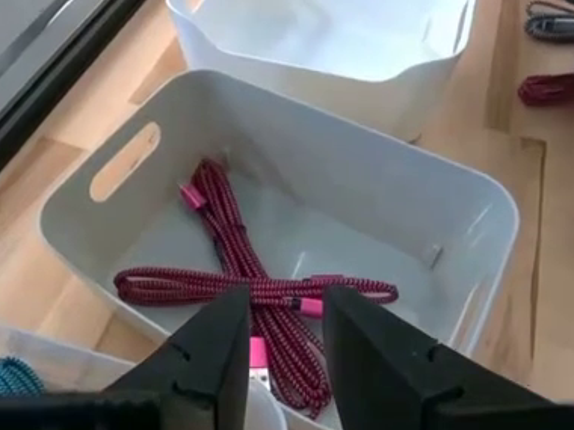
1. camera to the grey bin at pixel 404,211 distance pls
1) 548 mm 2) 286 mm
2
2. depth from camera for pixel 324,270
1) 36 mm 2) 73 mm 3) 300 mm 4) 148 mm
3
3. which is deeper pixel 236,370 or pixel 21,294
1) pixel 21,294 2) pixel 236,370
1
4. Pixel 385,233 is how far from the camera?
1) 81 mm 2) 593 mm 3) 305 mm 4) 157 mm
3
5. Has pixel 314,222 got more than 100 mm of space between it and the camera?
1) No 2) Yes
2
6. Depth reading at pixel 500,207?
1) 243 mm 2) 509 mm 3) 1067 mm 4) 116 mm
1
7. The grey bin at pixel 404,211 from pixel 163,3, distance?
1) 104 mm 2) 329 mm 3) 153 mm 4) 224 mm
2
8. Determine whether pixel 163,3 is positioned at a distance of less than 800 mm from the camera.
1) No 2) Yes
2
